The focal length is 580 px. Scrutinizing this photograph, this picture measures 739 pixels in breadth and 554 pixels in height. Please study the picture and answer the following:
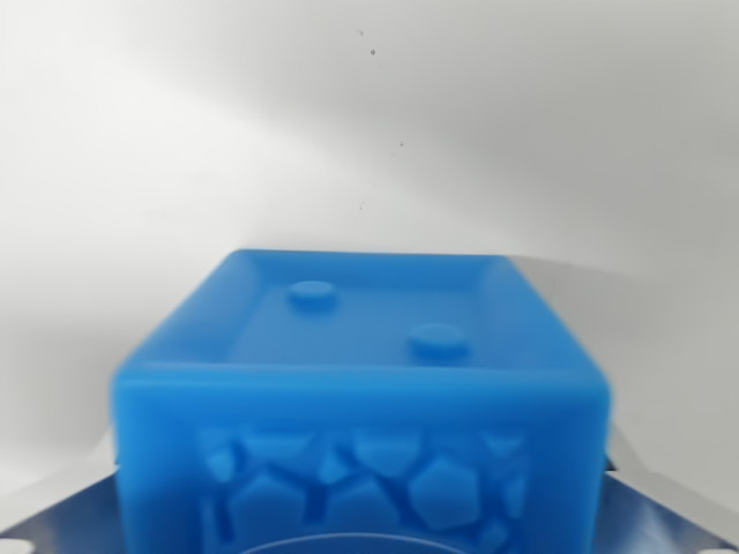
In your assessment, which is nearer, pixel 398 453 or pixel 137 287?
pixel 398 453

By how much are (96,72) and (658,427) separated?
5.06 inches

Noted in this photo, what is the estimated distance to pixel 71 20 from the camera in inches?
3.98

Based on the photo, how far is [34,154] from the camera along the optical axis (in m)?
0.108

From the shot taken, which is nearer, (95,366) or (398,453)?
(398,453)

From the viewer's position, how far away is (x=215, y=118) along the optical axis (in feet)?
0.346

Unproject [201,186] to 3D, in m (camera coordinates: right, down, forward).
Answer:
(-0.033, -0.017, 0.109)

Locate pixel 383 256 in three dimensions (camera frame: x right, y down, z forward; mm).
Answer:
(1, -4, 109)

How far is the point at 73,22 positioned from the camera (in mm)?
101

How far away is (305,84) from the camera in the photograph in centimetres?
10.4

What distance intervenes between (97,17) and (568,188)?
8.8 centimetres

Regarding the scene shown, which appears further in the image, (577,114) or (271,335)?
(577,114)

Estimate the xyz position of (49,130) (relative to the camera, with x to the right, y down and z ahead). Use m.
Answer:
(-0.060, -0.027, 0.106)

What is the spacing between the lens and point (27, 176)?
0.356 ft

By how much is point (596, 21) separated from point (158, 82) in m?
0.077

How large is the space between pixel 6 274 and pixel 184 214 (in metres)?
0.037

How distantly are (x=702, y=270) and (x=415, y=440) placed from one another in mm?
74

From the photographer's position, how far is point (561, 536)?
77 millimetres

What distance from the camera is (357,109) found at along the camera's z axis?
0.344 ft

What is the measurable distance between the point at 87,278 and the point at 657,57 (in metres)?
0.112

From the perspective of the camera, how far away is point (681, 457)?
0.408 ft
